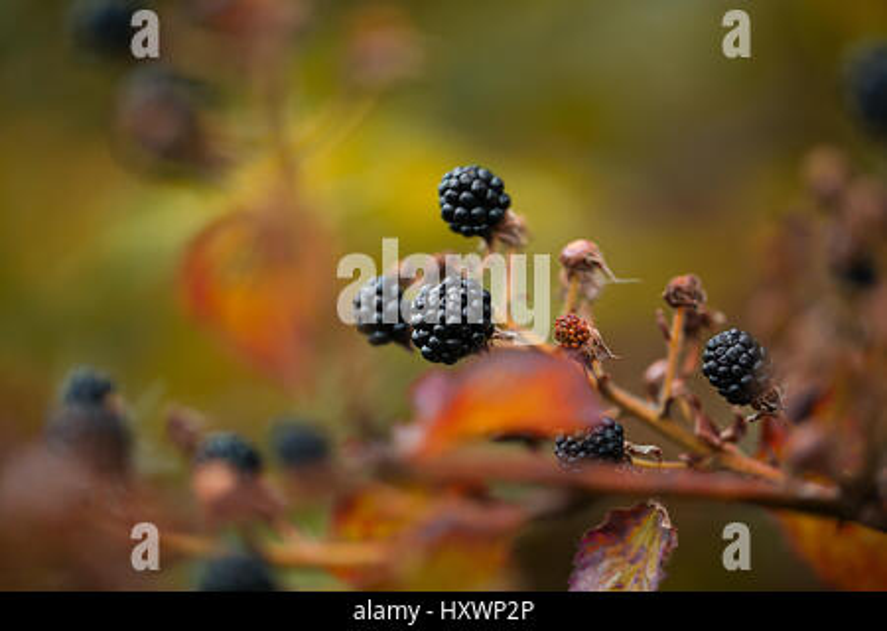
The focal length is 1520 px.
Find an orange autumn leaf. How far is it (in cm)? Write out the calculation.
Pixel: (499, 401)
Edges: (401, 430), (588, 387)
Size in the image = sqrt((588 - 401)^2 + (430 - 387)^2) = 192 px
True size ≈ 3.5 cm
Distance = focal length * true size / size in the image = 1520 * 3.5 / 192 = 27.7 cm
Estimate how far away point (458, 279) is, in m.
0.303
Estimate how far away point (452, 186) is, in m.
0.321
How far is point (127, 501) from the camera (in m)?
0.332
